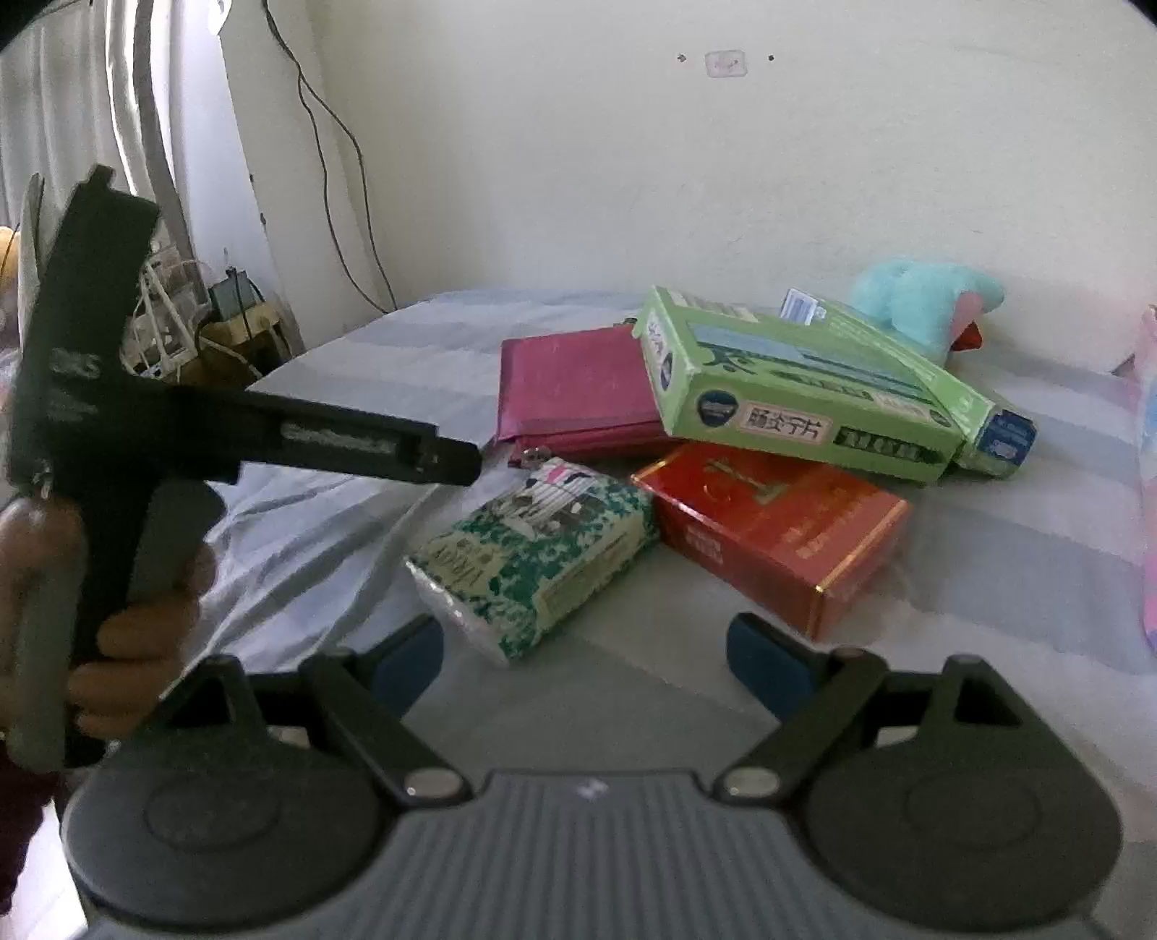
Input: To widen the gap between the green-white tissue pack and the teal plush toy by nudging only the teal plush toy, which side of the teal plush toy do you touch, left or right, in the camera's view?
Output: left
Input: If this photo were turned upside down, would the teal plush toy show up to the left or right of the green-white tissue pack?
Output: left
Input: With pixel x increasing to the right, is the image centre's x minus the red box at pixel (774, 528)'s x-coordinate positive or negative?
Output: negative
